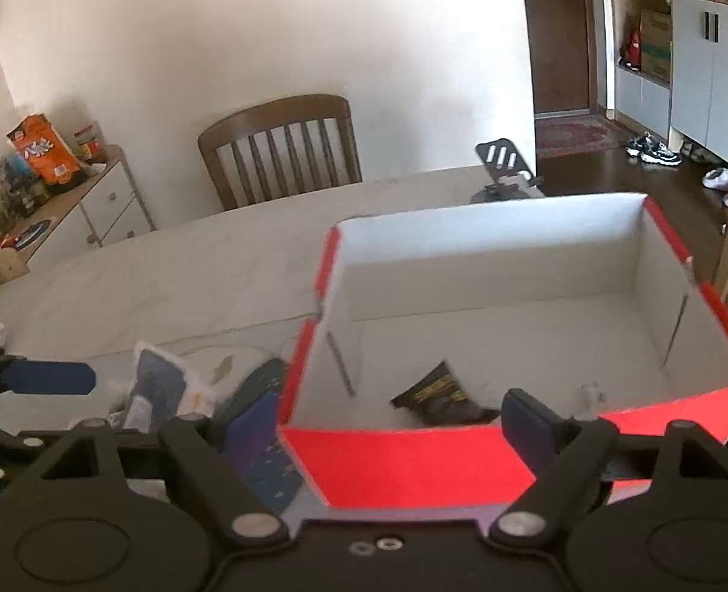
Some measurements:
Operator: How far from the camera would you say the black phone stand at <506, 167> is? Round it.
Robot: About 0.52 m
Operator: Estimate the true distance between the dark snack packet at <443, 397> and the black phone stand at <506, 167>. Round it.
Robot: About 0.33 m
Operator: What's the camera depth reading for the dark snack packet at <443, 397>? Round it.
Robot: About 0.31 m
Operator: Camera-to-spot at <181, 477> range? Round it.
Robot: About 0.07 m
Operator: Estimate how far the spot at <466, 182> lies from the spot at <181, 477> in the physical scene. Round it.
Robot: About 0.62 m
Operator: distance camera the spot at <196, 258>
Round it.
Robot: About 0.62 m
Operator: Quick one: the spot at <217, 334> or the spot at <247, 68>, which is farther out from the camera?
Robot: The spot at <247, 68>
